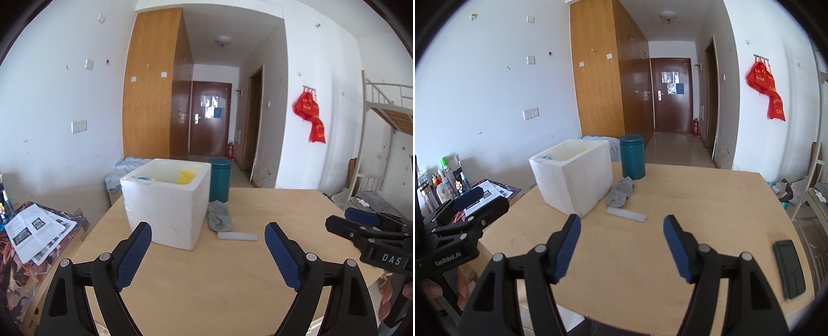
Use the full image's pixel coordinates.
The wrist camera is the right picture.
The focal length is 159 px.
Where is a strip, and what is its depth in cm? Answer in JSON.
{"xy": [625, 213], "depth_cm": 40.4}
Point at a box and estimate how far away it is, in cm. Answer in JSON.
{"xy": [572, 175], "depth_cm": 35.2}
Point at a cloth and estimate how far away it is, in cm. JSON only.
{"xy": [621, 194], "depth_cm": 45.4}
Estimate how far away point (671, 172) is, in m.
0.586
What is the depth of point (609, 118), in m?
1.779
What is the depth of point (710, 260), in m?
0.062
